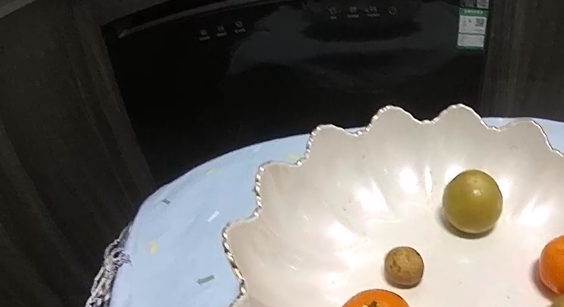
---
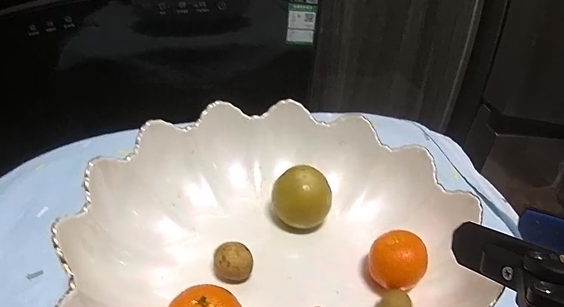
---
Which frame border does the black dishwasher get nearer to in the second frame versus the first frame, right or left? left
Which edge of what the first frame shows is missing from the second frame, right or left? left
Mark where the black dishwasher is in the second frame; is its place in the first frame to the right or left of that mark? right
